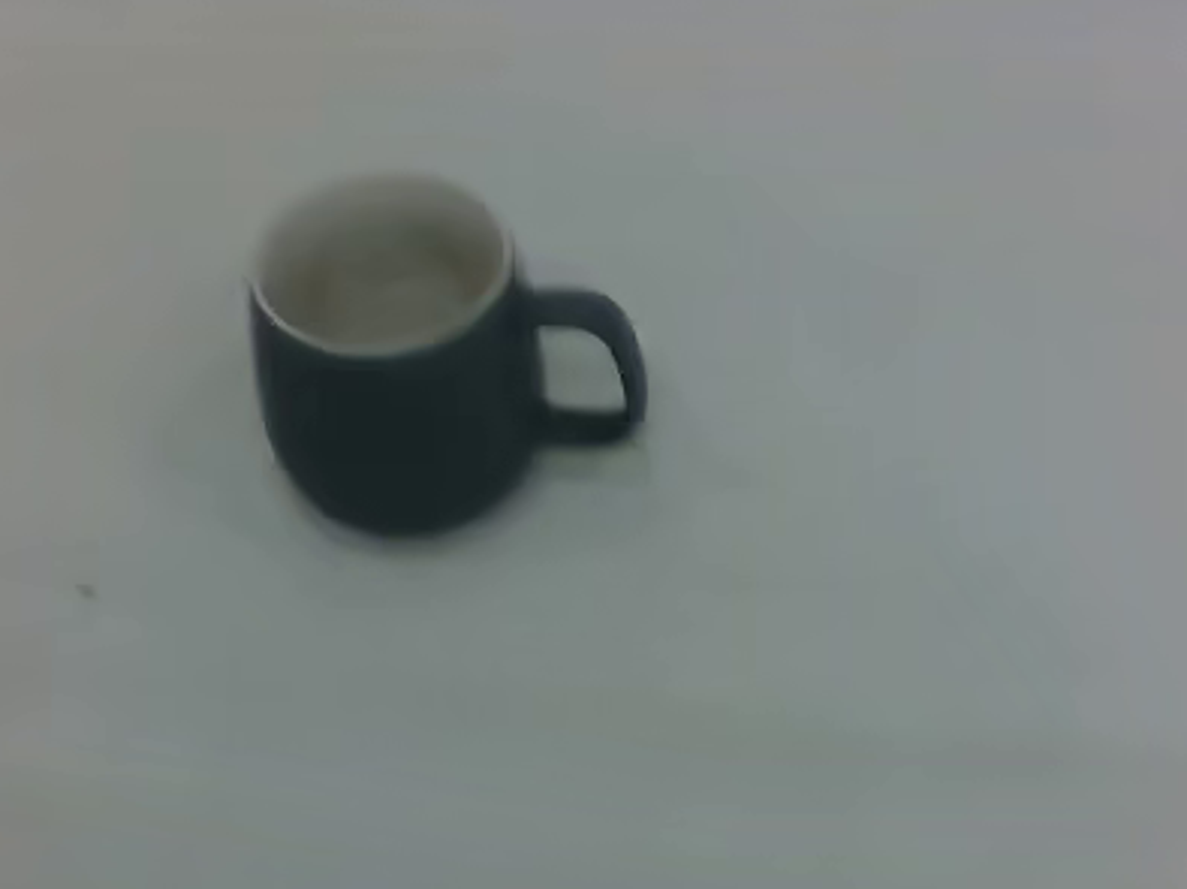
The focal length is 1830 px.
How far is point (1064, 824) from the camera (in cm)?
51.8
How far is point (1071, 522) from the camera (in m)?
0.574
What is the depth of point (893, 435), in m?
0.599
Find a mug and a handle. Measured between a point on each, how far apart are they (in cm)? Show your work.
Mug: at (399, 314), depth ≈ 57.9 cm
Handle: at (591, 314), depth ≈ 55.5 cm
Gap in the image plane ≈ 6.0 cm
Depth gap = 57.9 − 55.5 = 2.4 cm
Distance = √(gap in the image plane² + depth gap²) = √(6.0² + 2.4²) = 6.5 cm
